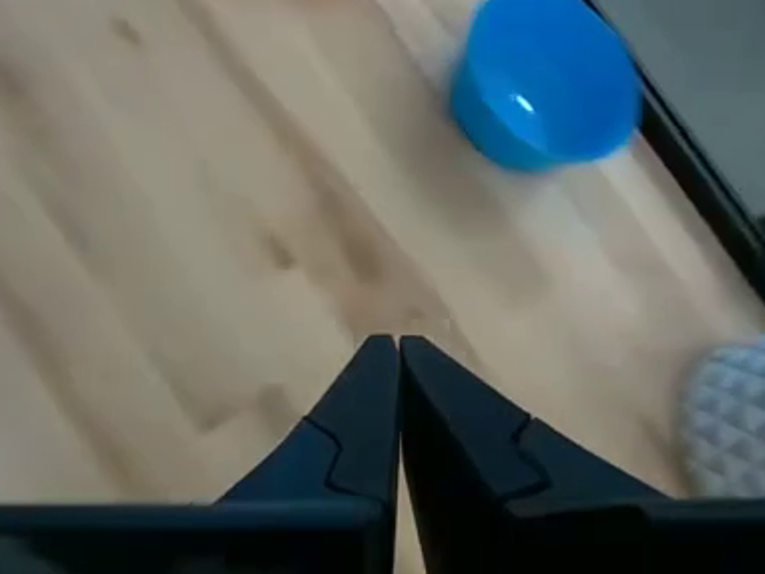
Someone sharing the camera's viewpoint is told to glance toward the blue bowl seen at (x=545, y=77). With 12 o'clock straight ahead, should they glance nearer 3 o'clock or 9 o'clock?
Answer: 3 o'clock
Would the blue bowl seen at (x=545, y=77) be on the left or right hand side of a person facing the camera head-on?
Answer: left
